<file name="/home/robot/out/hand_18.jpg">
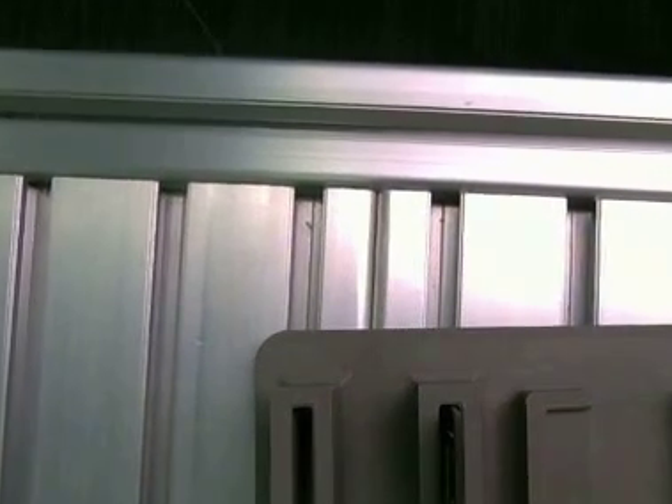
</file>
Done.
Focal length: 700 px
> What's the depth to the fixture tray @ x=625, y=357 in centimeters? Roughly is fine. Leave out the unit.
19
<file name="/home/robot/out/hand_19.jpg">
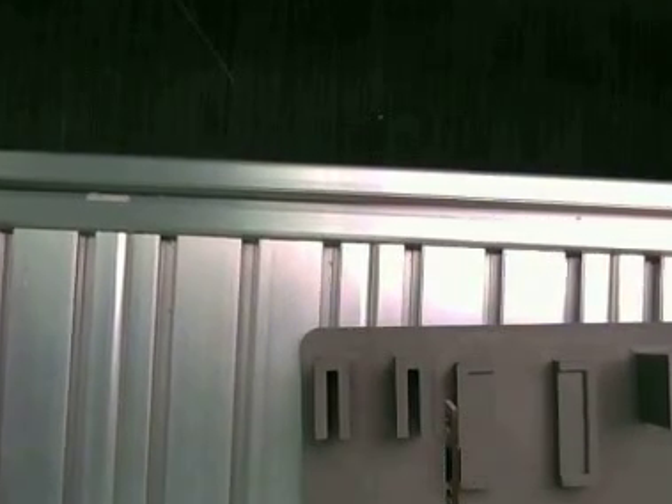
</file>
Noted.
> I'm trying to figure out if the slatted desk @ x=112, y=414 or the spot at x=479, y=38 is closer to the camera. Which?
slatted desk @ x=112, y=414
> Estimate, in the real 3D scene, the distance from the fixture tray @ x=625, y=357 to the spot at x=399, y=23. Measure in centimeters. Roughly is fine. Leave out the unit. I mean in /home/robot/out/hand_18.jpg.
94
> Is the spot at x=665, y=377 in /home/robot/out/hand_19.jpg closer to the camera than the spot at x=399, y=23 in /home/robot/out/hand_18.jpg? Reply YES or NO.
YES
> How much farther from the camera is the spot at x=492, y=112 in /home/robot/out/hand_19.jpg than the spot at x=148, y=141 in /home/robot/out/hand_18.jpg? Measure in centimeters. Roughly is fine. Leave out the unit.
95
